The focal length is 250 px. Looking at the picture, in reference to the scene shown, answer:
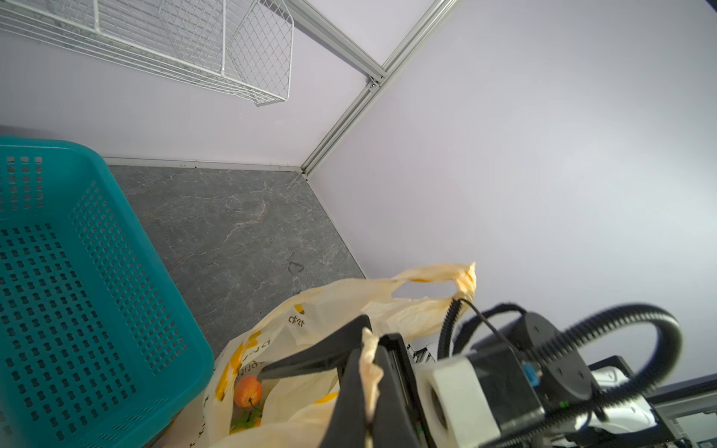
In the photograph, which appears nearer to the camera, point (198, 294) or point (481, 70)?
point (198, 294)

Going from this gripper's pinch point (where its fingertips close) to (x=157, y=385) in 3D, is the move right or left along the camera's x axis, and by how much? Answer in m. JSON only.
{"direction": "left", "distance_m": 0.264}

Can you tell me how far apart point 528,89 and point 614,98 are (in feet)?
0.553

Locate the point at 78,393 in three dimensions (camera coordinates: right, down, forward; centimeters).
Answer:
(-32.8, 18.7, 29.1)

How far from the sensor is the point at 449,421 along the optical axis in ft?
0.351

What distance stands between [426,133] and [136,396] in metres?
0.778

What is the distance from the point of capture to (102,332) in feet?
1.086

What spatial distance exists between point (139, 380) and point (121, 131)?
0.394m

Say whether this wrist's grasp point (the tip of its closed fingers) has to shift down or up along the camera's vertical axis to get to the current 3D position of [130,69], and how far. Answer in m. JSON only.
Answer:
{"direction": "up", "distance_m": 0.272}

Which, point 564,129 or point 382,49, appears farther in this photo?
point 382,49

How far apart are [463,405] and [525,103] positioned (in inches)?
28.41

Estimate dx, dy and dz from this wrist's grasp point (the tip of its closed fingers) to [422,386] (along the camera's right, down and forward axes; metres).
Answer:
(0.031, 0.028, 0.033)

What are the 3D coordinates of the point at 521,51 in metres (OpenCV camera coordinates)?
(0.389, -0.388, 0.618)

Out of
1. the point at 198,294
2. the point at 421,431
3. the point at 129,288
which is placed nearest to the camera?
the point at 421,431

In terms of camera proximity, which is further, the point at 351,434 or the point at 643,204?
the point at 643,204

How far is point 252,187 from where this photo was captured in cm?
67.9

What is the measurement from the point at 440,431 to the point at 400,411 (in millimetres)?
71

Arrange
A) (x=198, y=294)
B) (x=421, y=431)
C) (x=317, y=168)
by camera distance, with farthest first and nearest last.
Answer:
(x=317, y=168)
(x=198, y=294)
(x=421, y=431)

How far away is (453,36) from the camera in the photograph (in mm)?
678

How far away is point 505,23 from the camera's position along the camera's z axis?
0.625 meters

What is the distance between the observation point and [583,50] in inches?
22.31

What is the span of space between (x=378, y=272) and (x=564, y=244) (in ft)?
1.716

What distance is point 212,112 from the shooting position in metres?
0.537

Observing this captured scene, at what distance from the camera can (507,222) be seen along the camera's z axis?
26.82 inches

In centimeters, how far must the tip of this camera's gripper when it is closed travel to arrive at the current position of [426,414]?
6.1

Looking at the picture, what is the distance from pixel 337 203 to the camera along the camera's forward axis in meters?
0.910

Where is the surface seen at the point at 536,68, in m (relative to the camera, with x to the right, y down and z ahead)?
(0.420, -0.343, 0.609)
